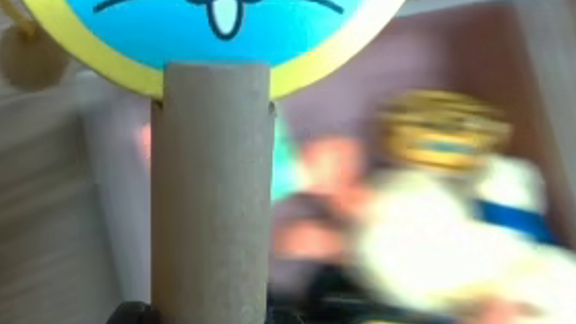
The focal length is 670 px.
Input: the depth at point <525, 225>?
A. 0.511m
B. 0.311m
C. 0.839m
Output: B.
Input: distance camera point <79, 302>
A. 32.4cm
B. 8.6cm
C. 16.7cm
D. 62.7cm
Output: A.
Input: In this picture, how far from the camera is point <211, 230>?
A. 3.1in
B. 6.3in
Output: A.
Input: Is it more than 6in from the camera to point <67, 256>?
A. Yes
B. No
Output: A.
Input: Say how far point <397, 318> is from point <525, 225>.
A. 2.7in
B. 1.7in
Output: A.
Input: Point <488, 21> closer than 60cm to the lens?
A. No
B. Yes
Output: B.
